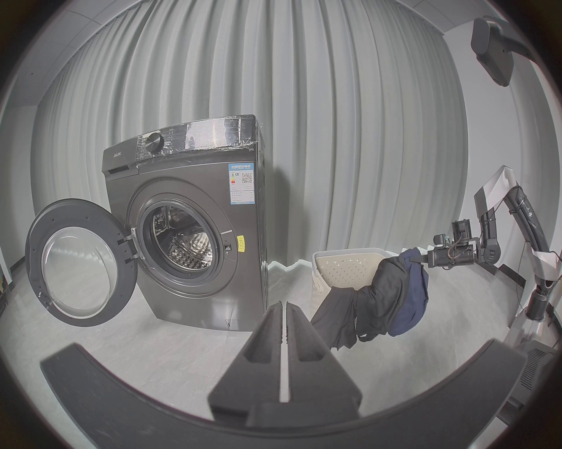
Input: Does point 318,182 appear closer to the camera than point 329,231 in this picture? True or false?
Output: true
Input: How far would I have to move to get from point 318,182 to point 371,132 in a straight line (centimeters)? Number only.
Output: 54.3
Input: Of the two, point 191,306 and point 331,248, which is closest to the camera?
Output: point 191,306
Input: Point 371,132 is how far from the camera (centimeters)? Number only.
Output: 85.9
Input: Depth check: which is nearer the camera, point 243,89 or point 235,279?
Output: point 235,279
